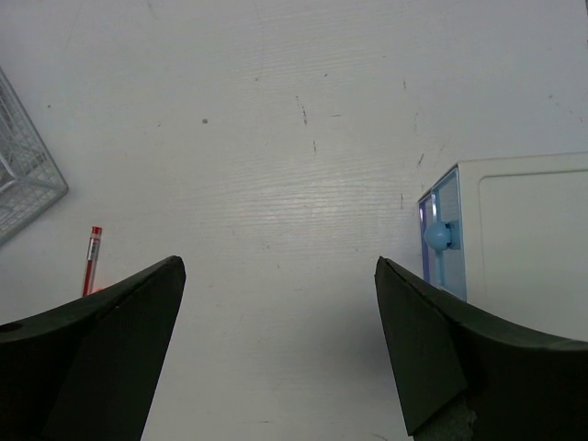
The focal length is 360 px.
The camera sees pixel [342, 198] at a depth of 365 millimeters.
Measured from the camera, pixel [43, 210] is 428 millimeters away.
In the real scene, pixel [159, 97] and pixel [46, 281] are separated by 255 millimeters, point to point.
